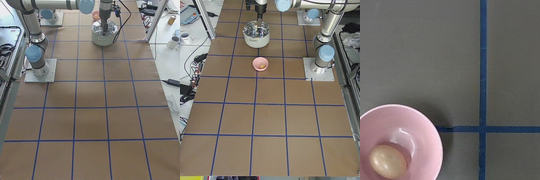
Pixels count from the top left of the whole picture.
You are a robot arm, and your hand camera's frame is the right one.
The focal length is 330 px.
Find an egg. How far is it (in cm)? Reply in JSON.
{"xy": [388, 160], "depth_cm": 46.7}
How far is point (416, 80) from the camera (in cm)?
50.1
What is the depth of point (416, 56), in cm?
50.0
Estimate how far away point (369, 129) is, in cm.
47.8
